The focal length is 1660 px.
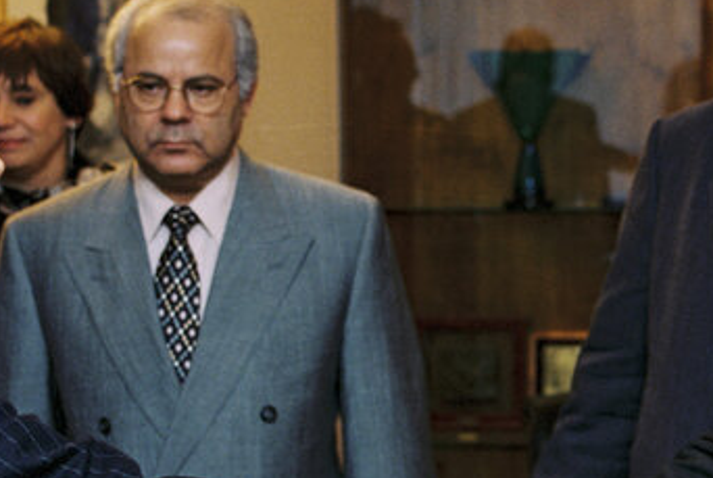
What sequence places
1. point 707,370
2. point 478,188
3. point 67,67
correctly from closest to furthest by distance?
point 707,370 < point 67,67 < point 478,188

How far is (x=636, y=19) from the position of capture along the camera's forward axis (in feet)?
13.8

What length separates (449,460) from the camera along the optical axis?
440 centimetres

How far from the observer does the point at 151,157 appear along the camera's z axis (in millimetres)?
2783

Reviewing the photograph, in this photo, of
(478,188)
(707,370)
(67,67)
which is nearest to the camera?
(707,370)

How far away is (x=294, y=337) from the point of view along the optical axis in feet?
8.87

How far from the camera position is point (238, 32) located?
2936 millimetres

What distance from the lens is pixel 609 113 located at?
167 inches

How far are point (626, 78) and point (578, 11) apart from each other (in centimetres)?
22

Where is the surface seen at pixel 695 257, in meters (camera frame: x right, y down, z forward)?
(0.50, 0.03, 2.45)

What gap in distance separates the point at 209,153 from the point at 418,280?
1697mm

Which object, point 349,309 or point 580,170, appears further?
point 580,170

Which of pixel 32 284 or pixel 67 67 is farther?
pixel 67 67

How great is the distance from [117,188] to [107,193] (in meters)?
0.02

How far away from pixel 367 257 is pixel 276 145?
170cm

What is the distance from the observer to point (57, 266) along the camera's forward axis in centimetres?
278

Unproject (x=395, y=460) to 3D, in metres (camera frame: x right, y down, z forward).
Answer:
(0.06, 0.37, 2.78)

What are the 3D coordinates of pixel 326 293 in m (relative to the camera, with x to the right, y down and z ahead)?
(-0.05, 0.09, 2.74)

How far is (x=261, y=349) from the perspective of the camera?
2.68 m

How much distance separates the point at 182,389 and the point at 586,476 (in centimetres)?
66

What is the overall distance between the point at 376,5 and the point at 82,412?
75.4 inches

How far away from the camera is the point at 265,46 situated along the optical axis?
444cm

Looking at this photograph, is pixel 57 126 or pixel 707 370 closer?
pixel 707 370
